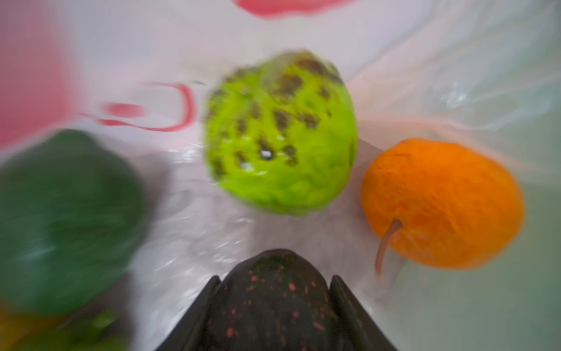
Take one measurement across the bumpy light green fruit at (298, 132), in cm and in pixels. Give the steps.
Real span ≈ 6.4 cm
Edges: (204, 149), (356, 122)
Span in pixels = √((356 − 204)² + (149 − 122)²) = 154 px
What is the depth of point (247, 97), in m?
0.08
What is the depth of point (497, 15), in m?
0.15
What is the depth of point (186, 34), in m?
0.15
